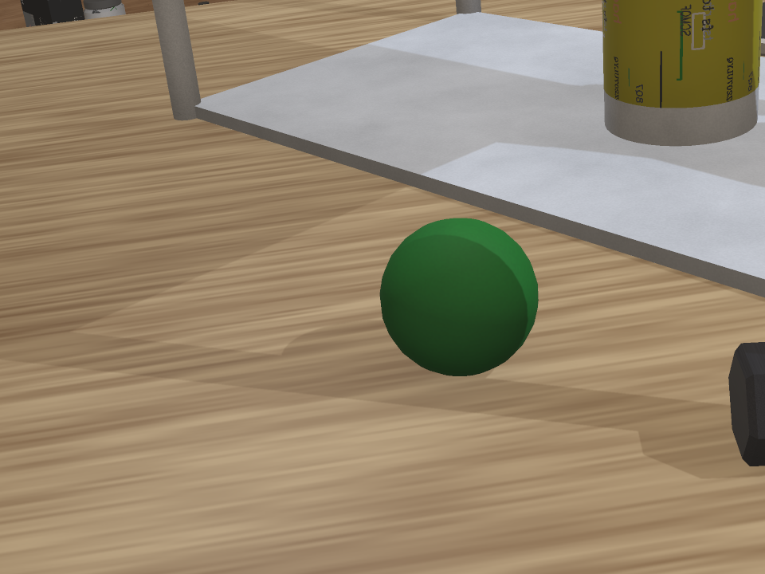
What's the camera's distance to point x=623, y=76, in centimetres?
=> 45.5 cm
Distance of the ball at x=459, y=296 from camera < 18 cm?
=> No
Is point x=453, y=38 more in the foreground than point x=405, y=278?
=> No
Now determine: point x=515, y=1 or point x=122, y=513, which is farther from the camera?
=> Point x=515, y=1
Q: distance between point x=515, y=1 and the ball at x=459, y=296, in centimetres?
=> 44.0 cm
How far is point x=618, y=213 from me, looking through this camera, in centimetres?
=> 40.4 cm
